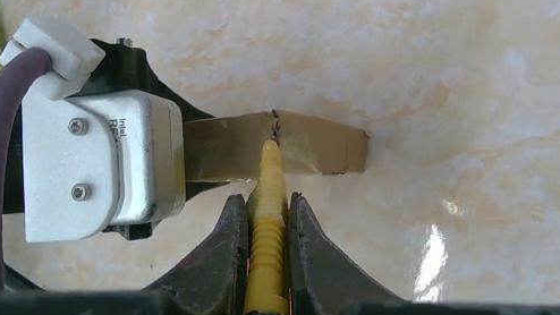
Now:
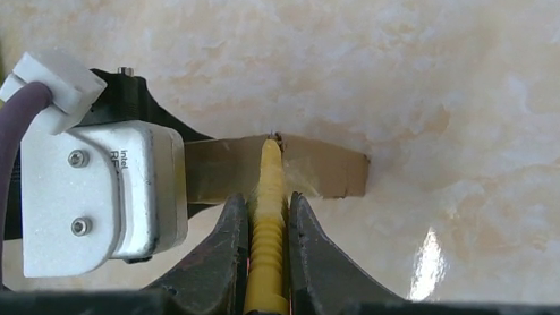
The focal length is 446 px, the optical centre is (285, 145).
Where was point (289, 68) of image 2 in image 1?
[290, 48]
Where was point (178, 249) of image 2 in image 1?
[181, 229]
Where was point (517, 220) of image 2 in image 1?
[515, 192]
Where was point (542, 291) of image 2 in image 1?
[540, 262]
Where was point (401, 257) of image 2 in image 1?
[401, 231]
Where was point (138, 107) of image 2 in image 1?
moved
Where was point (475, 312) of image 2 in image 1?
on the gripper
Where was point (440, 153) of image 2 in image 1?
[439, 128]
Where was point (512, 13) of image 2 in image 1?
out of view
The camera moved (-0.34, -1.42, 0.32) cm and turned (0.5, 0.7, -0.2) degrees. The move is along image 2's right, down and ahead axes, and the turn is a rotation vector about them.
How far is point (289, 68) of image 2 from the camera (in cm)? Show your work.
Same point in image 1: (290, 48)
Lens distortion: small
With the camera's turn undone = (290, 48) rotated by (-0.5, -0.7, 0.2) degrees = (285, 52)
Shift in y = 52 - 68 = -16 px
Pixels from centre = 52 - 145 = -93 px
Depth = (focal length * move down - pixels from centre * move ahead) / shift = (446 * (-1.42) - (-93) * 0.32) / (-16) = (-633.32 - (-29.76)) / (-16) = -603.56 / (-16) = 37.7 cm
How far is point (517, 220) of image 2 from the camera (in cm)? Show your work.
Same point in image 1: (515, 192)
Lens distortion: small
With the camera's turn undone = (515, 192) rotated by (-0.5, -0.7, 0.2) degrees = (508, 196)
Shift in y = 196 - 220 = -24 px
Pixels from centre = 196 - 145 = 51 px
Depth = (focal length * move down - pixels from centre * move ahead) / shift = (446 * (-1.42) - 51 * 0.32) / (-24) = (-633.32 - 16.32) / (-24) = -649.64 / (-24) = 27.1 cm
